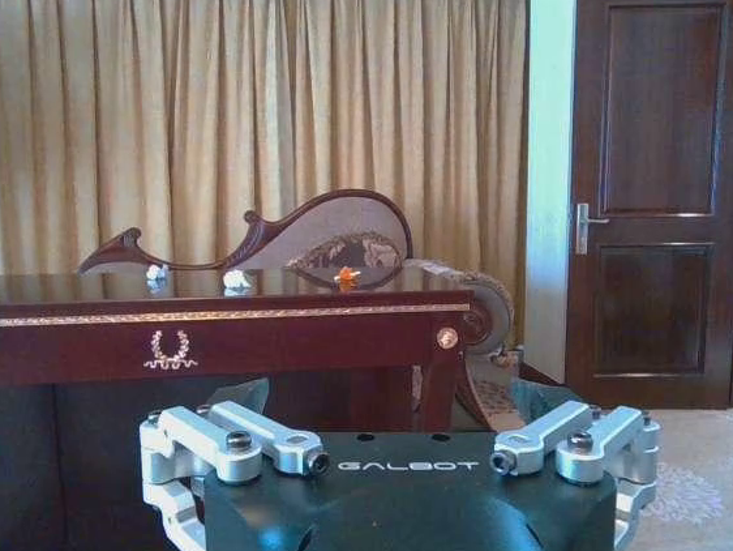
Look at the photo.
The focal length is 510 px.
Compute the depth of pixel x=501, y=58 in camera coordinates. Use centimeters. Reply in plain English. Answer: Along the camera's viewing axis, pixel x=501, y=58 is 324.0 cm out.
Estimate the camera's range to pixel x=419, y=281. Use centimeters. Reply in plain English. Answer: The distance from the camera to pixel x=419, y=281 is 115.7 cm.
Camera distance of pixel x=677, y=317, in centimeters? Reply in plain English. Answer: In camera coordinates, pixel x=677, y=317 has a depth of 244.9 cm.
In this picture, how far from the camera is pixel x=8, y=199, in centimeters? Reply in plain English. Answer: Measured from the camera, pixel x=8, y=199 is 280.0 cm away.
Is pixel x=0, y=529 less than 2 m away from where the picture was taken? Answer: Yes.
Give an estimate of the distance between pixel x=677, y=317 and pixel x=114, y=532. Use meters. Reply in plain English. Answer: distance from pixel x=677, y=317 to pixel x=114, y=532 is roughly 2.477 m
